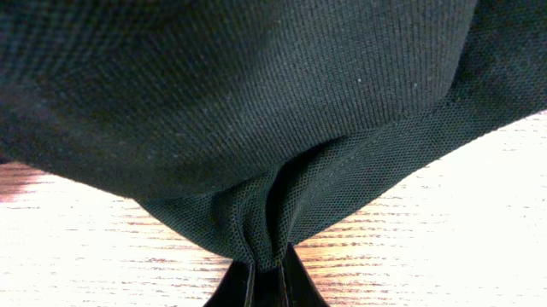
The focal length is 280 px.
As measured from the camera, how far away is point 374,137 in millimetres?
90

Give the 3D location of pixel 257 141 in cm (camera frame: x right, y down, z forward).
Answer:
(-0.4, -0.3, 7.5)

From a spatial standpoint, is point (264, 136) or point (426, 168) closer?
point (264, 136)

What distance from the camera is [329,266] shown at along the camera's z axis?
0.099m

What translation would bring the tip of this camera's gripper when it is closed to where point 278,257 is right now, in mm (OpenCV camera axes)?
(2, -4, -14)

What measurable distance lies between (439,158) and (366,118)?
0.034 metres

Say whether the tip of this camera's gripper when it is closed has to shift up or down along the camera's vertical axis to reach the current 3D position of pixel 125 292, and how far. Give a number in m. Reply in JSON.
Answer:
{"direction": "down", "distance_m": 0.018}

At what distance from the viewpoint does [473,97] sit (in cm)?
9.2

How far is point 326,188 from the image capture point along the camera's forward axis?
0.304 ft

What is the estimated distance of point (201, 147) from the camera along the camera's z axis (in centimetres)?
7.2

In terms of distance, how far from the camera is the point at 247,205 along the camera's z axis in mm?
86

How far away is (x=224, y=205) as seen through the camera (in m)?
0.088

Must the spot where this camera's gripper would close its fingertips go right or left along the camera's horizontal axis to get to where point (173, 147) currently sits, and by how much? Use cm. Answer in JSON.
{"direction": "left", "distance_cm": 2.5}

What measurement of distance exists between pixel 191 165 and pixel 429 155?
0.077 metres

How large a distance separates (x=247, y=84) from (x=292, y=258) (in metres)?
0.048

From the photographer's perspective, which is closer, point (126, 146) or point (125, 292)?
point (126, 146)

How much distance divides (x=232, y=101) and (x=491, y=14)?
0.276 ft

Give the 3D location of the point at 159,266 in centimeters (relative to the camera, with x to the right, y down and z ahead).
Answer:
(-4.2, 4.3, 10.3)

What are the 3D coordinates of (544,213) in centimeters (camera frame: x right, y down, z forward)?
(9.4, 2.1, 9.5)

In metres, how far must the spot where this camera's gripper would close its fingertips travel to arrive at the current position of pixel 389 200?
0.046

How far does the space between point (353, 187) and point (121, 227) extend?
3.42 inches

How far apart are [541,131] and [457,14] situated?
63mm

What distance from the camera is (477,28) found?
0.284ft

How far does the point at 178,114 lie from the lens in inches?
2.56

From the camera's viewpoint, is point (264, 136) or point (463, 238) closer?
point (264, 136)
